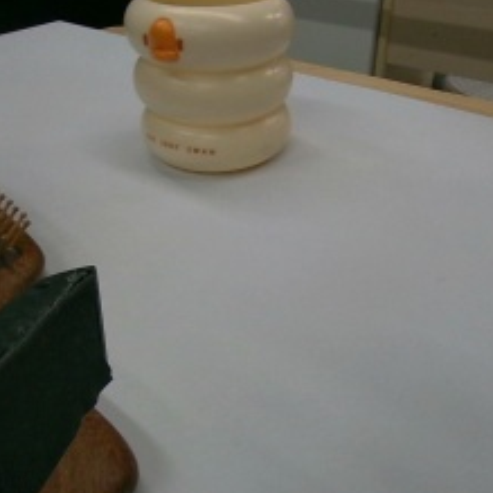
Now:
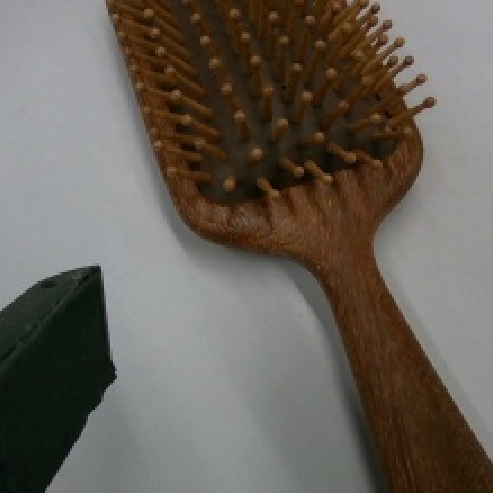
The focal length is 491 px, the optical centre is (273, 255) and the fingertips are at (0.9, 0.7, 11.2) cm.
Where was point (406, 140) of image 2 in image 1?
[26, 252]
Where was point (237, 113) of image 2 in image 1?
out of view
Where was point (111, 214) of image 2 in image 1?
out of view
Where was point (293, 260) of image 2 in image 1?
out of view
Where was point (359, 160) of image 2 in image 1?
out of view
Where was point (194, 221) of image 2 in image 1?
out of view
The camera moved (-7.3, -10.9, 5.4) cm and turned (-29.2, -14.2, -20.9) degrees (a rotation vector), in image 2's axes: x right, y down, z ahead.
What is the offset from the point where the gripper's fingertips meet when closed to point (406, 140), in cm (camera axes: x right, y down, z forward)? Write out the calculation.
Match in image 1: (26, 252)
Lens distortion: small
Without the rotation = (26, 252) rotated by (29.2, 14.2, 20.9) degrees = (200, -86)
Disparity in y = -86 - 140 = -226 px
Pixels from centre = -86 - 255 = -341 px
Depth = (focal length * move down - pixels from centre * move ahead) / disparity = (491 * (-10.9) - (-341) * 5.4) / (-226) = (-5351.9 - (-1841.4)) / (-226) = -3510.5 / (-226) = 15.5 cm
Right of the camera = (x - centre x) * depth / focal length = (406 - 273) * 15.5 / 491 = 4.2 cm
Down from the camera = (y - centre y) * depth / focal length = (140 - 255) * 15.5 / 491 = -3.6 cm
From the fingertips = (right, down, depth) - fingertips = (4.2, -3.6, 15.5) - (0.9, 0.7, 11.2) = (3.3, -4.3, 4.3) cm
Between the fingers? no
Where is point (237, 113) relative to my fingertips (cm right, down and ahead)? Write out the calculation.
Match in image 1: out of view, so can't triangulate
Estimated depth ~ 14.6 cm
Right of the camera = (x - centre x) * depth / focal length = (237 - 273) * 14.6 / 491 = -1.1 cm
Down from the camera = (y - centre y) * depth / focal length = (113 - 255) * 14.6 / 491 = -4.2 cm
From the fingertips = (right, down, depth) - fingertips = (-1.1, -4.2, 14.6) - (0.9, 0.7, 11.2) = (-2.0, -4.9, 3.4) cm
Between the fingers? no
